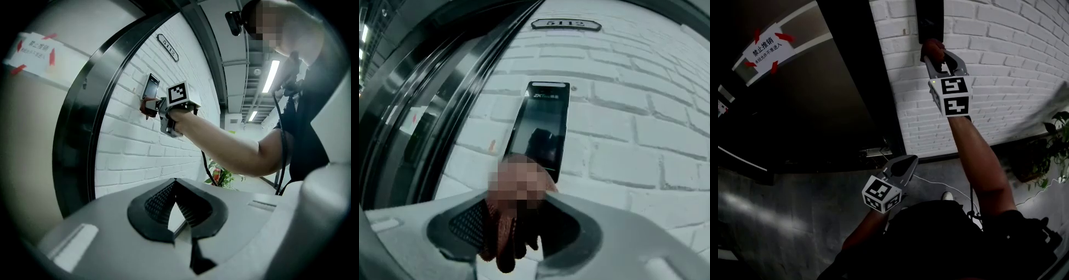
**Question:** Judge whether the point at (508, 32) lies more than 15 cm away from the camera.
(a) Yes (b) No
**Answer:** (a)

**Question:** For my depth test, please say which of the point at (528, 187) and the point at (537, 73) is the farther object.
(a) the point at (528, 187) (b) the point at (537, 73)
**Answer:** (b)

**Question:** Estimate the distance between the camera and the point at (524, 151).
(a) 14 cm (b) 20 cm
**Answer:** (a)

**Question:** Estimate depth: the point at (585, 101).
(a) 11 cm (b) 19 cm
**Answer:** (b)

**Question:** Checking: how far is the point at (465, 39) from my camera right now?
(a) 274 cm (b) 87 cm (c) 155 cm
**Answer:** (b)

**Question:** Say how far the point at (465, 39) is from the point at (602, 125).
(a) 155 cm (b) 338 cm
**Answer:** (a)

